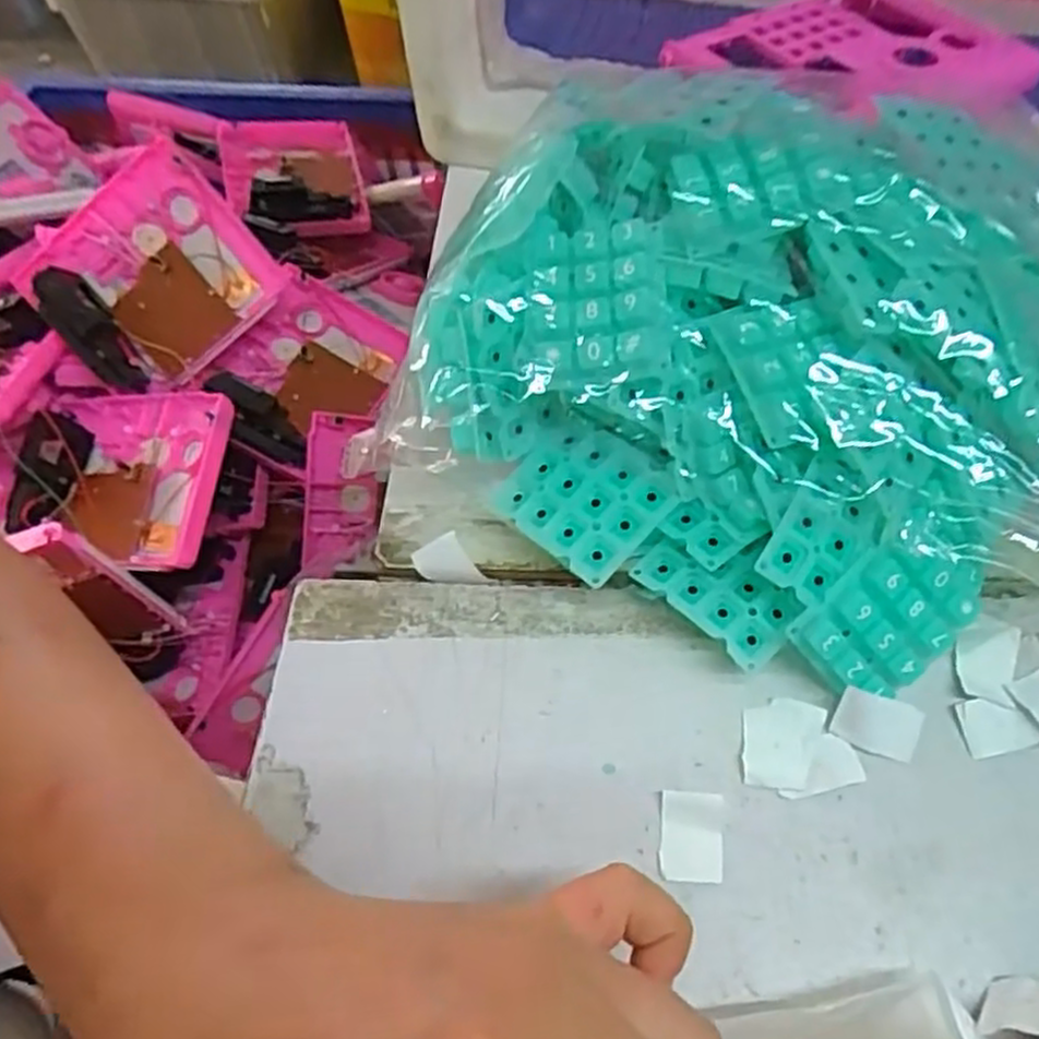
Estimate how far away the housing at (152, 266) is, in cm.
62.8
